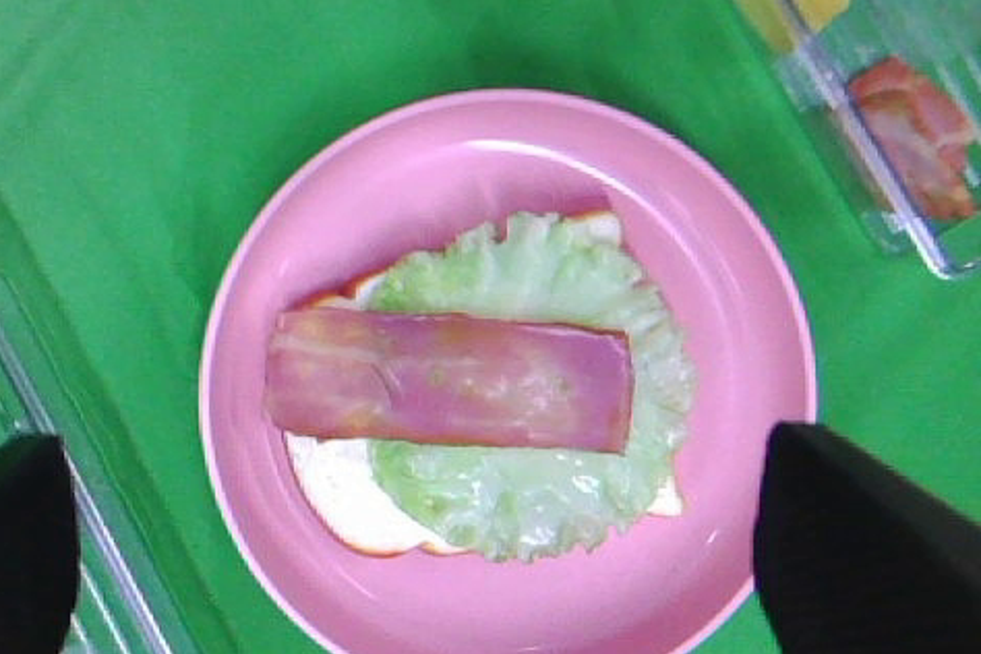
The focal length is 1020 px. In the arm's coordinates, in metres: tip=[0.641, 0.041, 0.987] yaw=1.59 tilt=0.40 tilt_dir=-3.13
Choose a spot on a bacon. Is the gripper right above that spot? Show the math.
Bacon: at (450, 381)
Going straight down, the gripper lands at: (395, 352)
Offset right in the picture ≈ 0.019 m
Offset up in the picture ≈ -0.009 m
Picture right, in the arm's axes = (cos(yaw), sin(yaw)) = (cos(1.59), sin(1.59)) = (-0.019, 1.000)
Picture up, in the arm's axes = (-sin(yaw), cos(yaw)) = (-1.000, -0.019)
Move = offset right * picture right + offset up * picture up = 0.019 * (-0.019, 1.000) + (-0.009) * (-1.000, -0.019) = (0.009, 0.019) m
Target = tip + move = (0.641, 0.041) + (0.009, 0.019) = (0.650, 0.060) m
Distance to move = sqrt(0.009^2 + 0.019^2) = 0.021 m
Lined up (within 0.02 m)? 0.021 >= 0.02, so no
